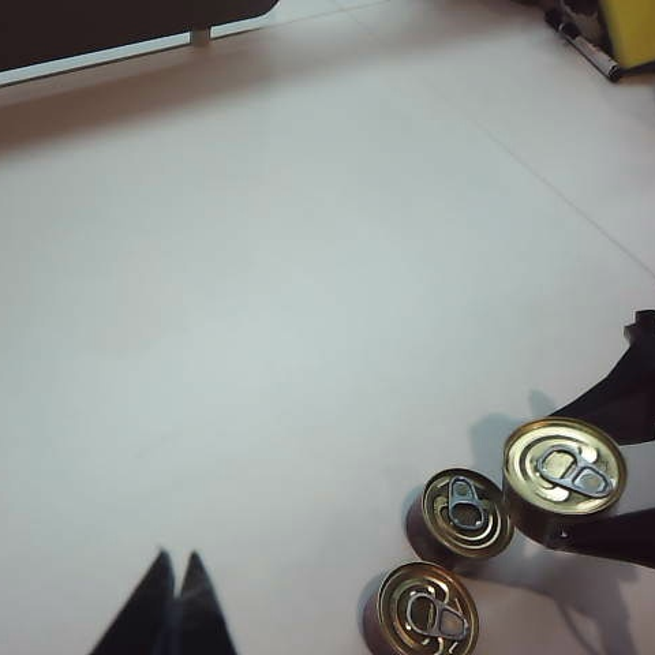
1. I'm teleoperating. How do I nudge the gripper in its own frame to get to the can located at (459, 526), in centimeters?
13.4 centimeters right; 19.3 centimeters down; 19.4 centimeters forward
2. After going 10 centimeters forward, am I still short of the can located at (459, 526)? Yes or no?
yes
